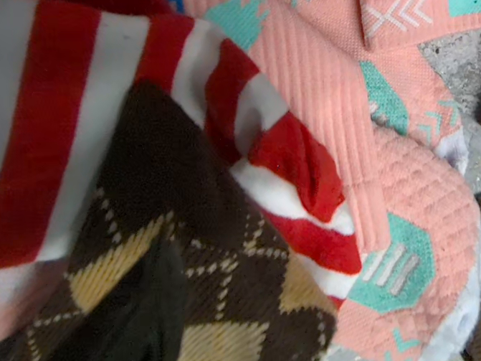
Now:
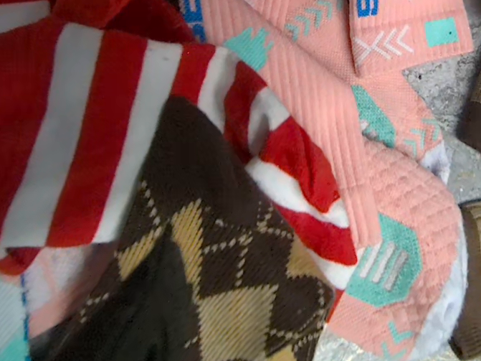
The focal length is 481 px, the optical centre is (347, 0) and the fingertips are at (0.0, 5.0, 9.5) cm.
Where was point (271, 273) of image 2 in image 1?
[260, 307]
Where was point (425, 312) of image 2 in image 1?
[436, 323]
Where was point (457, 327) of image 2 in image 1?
[471, 338]
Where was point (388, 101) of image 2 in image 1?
[401, 79]
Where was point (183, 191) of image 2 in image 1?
[150, 203]
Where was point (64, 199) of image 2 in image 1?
out of view
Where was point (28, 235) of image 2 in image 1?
out of view
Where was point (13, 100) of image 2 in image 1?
out of view
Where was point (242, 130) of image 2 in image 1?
[227, 125]
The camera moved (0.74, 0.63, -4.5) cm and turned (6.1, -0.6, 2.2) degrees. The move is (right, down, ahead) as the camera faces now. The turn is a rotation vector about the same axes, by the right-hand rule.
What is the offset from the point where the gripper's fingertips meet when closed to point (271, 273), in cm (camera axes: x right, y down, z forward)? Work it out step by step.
Match in image 1: (260, 307)
Lens distortion: small
Corrected for the turn = (260, 307) rotated by (-6.1, 0.6, -2.2) degrees = (272, 387)
Parallax in y = 387 - 273 = 114 px
Pixels from centre = 387 - 0 = 387 px
Depth = (focal length × move down - pixels from centre × move ahead) / parallax = (481 × 0.63 - 387 × (-4.5)) / 114 = (303.03 - (-1741.5)) / 114 = 2044.53 / 114 = 17.9 cm
Right of the camera ≈ -2.9 cm
Down from the camera ≈ 9.5 cm
Offset = (right, down, depth) - fingertips = (-2.9, 9.5, 17.9) - (0.0, 5.0, 9.5) = (-2.9, 4.5, 8.4) cm
Between the fingers? no
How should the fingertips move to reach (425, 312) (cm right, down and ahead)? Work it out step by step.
Match in image 1: (436, 323)
Lens distortion: small
Corrected for the turn = (436, 323) rotated by (-6.1, 0.6, -2.2) degrees = (463, 400)
Parallax in y = 400 - 312 = 88 px
Pixels from centre = 400 - 0 = 400 px
Depth = (focal length × move down - pixels from centre × move ahead) / parallax = (481 × 0.63 - 400 × (-4.5)) / 88 = (303.03 - (-1800)) / 88 = 2103.03 / 88 = 23.9 cm
Right of the camera ≈ 3.9 cm
Down from the camera ≈ 14.6 cm
Offset = (right, down, depth) - fingertips = (3.9, 14.6, 23.9) - (0.0, 5.0, 9.5) = (3.9, 9.6, 14.4) cm
Between the fingers? no
